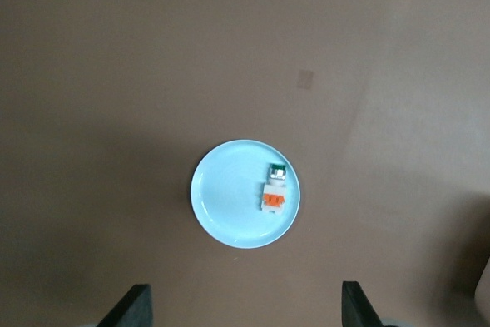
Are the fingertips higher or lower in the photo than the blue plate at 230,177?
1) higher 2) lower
2
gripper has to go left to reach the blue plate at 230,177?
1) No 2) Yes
2
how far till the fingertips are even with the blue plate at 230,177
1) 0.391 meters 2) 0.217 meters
1
